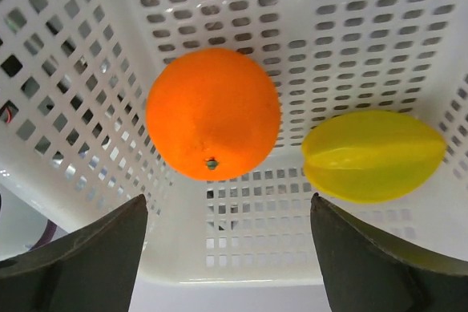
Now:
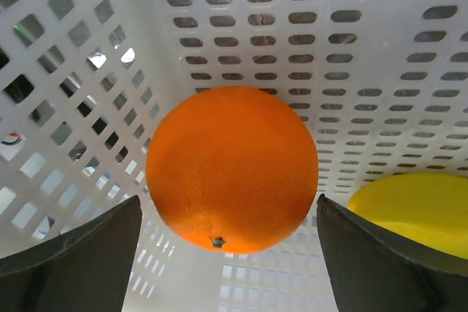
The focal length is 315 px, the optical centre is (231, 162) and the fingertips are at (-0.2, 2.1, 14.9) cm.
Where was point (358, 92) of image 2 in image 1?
[289, 45]
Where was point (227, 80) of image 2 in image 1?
[187, 48]
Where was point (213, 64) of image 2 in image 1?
[175, 35]
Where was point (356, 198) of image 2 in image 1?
[309, 143]
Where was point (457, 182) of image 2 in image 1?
[383, 115]
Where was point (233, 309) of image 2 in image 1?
[219, 257]
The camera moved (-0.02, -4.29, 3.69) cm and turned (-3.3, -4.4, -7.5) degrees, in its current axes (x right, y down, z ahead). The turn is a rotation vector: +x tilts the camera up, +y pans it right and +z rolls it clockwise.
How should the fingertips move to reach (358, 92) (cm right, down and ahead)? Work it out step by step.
Match in image 1: (289, 45)
Lens distortion: small
Without the rotation = (289, 45) rotated by (3.3, 4.4, 7.5) degrees = (333, 32)
Shift in y = 32 - 92 = -60 px
Pixels from centre = 32 - 162 = -130 px
Depth = (focal length * move down - pixels from centre * move ahead) / shift = (315 * (-4.29) - (-130) * 3.69) / (-60) = (-1351.35 - (-479.7)) / (-60) = -871.65 / (-60) = 14.5 cm
Right of the camera = (x - centre x) * depth / focal length = (358 - 231) * 14.5 / 315 = 5.8 cm
Down from the camera = (y - centre y) * depth / focal length = (92 - 162) * 14.5 / 315 = -3.2 cm
Offset = (right, down, depth) - fingertips = (5.8, -3.2, 14.5) - (-0.2, 2.1, 14.9) = (6.0, -5.3, -0.4) cm
Is that point where the fingertips would close? no
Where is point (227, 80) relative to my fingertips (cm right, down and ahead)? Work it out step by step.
Match in image 1: (187, 48)
Lens distortion: small
Without the rotation = (187, 48) rotated by (3.3, 4.4, 7.5) degrees = (227, 25)
Shift in y = 25 - 80 = -55 px
Pixels from centre = 25 - 162 = -137 px
Depth = (focal length * move down - pixels from centre * move ahead) / shift = (315 * (-4.29) - (-137) * 3.69) / (-55) = (-1351.35 - (-505.53)) / (-55) = -845.82 / (-55) = 15.4 cm
Right of the camera = (x - centre x) * depth / focal length = (227 - 231) * 15.4 / 315 = -0.2 cm
Down from the camera = (y - centre y) * depth / focal length = (80 - 162) * 15.4 / 315 = -4.0 cm
Offset = (right, down, depth) - fingertips = (-0.2, -4.0, 15.4) - (-0.2, 2.1, 14.9) = (0.0, -6.1, 0.5) cm
Is that point where the fingertips would close? no
